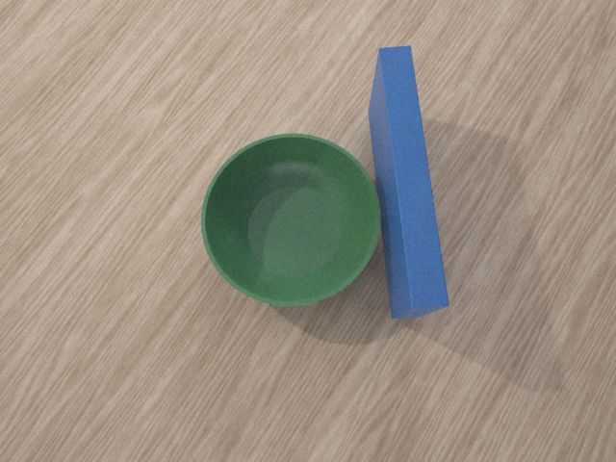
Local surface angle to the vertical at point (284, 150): 20°
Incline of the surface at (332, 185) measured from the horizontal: 42°
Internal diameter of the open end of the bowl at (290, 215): 0.111 metres
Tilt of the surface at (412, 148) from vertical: 90°
